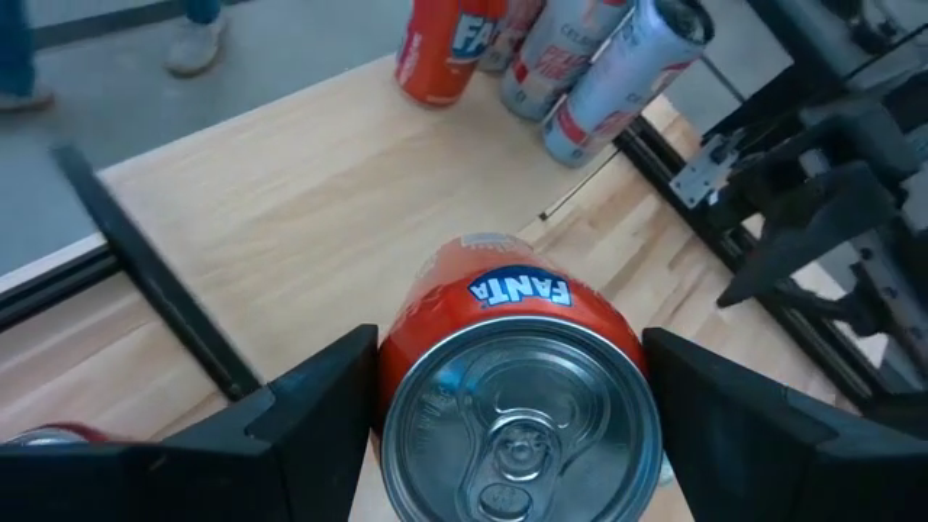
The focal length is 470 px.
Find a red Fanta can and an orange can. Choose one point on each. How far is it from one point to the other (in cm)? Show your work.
Red Fanta can: at (453, 23), depth ≈ 33.0 cm
Orange can: at (519, 427), depth ≈ 8.8 cm
Difference in the image plane ≈ 20.2 cm
Depth difference = 33.0 - 8.8 = 24.2 cm
Total distance = √(difference in the image plane² + depth difference²) = √(20.2² + 24.2²) = 31.5 cm
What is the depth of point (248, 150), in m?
0.334
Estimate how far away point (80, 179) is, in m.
0.261
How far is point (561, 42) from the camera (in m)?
0.374
